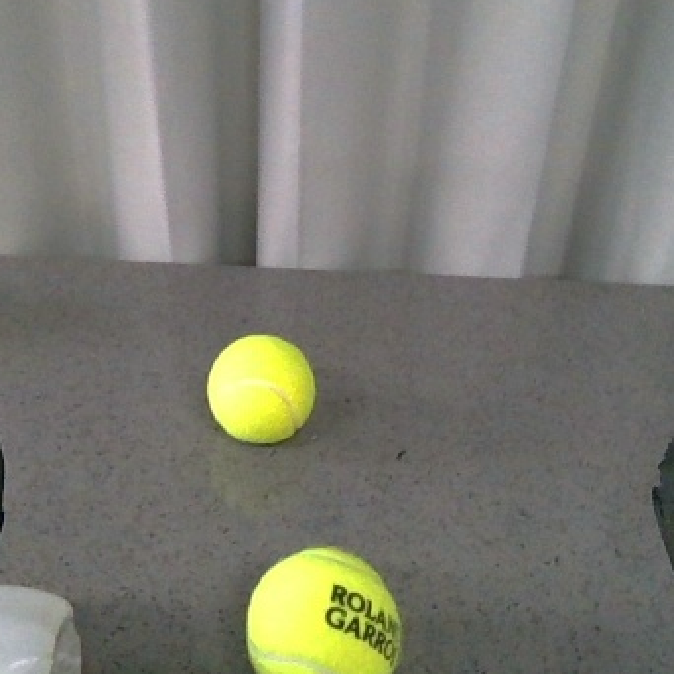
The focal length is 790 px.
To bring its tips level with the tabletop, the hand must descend 27.9 cm.
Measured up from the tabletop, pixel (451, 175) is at 8.7 cm.
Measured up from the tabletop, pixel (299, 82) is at 16.9 cm.
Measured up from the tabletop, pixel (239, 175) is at 7.3 cm.
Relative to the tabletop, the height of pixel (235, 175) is 7.3 cm.
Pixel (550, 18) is 22.2 cm above the tabletop.
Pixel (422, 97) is 15.0 cm above the tabletop.
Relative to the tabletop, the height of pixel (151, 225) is 3.3 cm.
